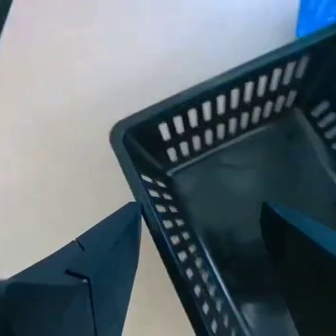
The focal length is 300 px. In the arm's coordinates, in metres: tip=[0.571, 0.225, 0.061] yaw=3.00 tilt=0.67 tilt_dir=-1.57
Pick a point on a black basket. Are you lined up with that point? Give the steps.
Black basket: at (275, 177)
Spot straight below the gripper: (211, 233)
Offset right in the image ≈ 0.034 m
Offset up in the image ≈ 0.028 m
Image right, in the arm's axes = (cos(yaw), sin(yaw)) = (cos(3.00), sin(3.00)) = (-0.990, 0.141)
Image up, in the arm's axes = (-sin(yaw), cos(yaw)) = (-0.141, -0.990)
Move = offset right * image right + offset up * image up = 0.034 * (-0.990, 0.141) + 0.028 * (-0.141, -0.990) = (-0.038, -0.023) m
Goal = tip + move = (0.571, 0.225) + (-0.038, -0.023) = (0.533, 0.202) m
Distance to move = sqrt((-0.038)^2 + (-0.023)^2) = 0.044 m
Lined up (within 0.02 m)? 0.044 >= 0.02, so no
